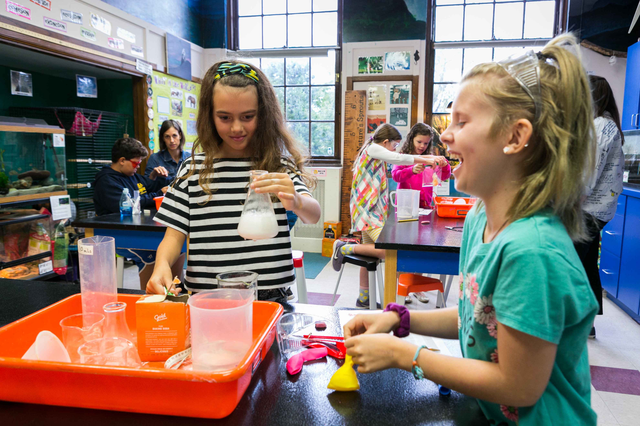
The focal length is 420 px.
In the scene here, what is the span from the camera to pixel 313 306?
3.78ft

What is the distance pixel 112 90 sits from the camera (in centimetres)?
462

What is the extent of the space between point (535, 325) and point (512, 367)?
0.25ft

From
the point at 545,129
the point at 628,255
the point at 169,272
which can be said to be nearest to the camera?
the point at 545,129

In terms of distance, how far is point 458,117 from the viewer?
69cm

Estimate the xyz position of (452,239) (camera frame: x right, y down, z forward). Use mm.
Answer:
(662, 131, 2090)

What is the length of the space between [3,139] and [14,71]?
3.67 ft

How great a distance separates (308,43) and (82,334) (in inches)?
206

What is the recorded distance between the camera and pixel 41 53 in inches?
130

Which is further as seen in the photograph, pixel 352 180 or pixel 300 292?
pixel 352 180

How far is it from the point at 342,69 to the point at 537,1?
235cm

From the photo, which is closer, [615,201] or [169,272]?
[169,272]

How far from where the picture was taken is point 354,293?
12.5ft

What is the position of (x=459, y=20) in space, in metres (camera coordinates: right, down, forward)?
(1.68, -2.32, 5.02)

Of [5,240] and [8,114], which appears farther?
[8,114]

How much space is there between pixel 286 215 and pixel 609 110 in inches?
90.4

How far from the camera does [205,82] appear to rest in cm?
130

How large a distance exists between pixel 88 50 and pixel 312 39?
2.75 metres

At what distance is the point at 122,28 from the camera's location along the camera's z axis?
13.2 feet

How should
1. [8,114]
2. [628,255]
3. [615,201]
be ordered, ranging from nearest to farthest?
[615,201]
[628,255]
[8,114]

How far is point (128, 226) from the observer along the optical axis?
8.81 ft

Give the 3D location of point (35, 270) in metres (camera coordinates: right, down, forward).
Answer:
(-2.29, 0.46, 3.36)

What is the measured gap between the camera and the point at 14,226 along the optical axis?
126 inches
